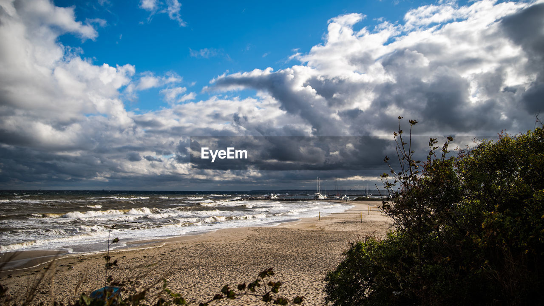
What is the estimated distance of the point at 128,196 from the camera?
71.5 metres

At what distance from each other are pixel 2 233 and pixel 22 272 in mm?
9171

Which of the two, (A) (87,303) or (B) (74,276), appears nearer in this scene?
(A) (87,303)

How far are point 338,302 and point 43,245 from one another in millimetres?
15247

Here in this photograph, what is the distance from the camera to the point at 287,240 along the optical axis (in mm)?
16828

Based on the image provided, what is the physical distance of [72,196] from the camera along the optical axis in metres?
66.2

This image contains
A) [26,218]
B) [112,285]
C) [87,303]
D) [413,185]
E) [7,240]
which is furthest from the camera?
[26,218]

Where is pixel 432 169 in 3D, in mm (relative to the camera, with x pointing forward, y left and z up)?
(4332, -2275, -231)

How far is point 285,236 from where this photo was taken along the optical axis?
18047 millimetres

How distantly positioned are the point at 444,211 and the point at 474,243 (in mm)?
547

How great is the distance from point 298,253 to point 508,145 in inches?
388

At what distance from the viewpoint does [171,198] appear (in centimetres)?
7356

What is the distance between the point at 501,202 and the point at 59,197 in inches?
2858

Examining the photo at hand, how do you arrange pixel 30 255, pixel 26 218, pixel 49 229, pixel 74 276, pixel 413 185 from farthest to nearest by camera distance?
pixel 26 218
pixel 49 229
pixel 30 255
pixel 74 276
pixel 413 185

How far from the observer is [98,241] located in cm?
1623

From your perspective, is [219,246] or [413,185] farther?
[219,246]

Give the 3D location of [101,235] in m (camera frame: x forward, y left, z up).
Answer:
(17.86, 9.95, -4.79)

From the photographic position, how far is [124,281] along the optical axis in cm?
289

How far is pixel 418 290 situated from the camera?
4.40 meters

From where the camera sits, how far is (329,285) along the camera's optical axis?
19.1ft

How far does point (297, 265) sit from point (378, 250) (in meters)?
6.12

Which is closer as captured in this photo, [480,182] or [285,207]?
[480,182]

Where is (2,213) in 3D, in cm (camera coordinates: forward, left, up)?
(2681, 2357, -534)
